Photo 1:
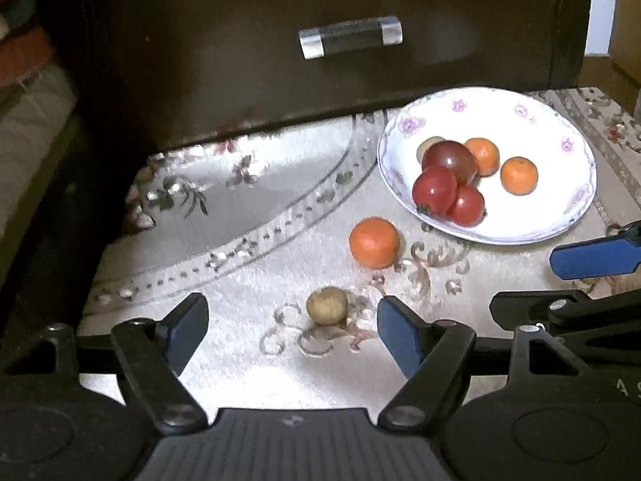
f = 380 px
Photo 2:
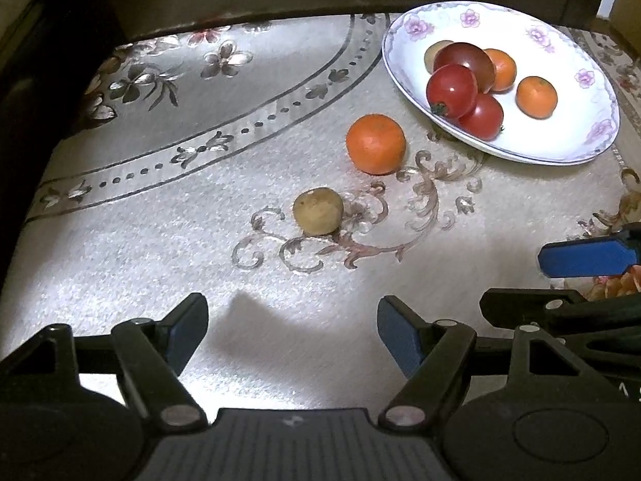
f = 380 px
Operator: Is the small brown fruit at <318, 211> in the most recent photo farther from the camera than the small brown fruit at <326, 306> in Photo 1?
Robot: No
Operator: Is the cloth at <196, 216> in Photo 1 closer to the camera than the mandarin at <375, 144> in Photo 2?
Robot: No
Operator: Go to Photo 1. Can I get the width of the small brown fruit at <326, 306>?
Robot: 2.6 centimetres
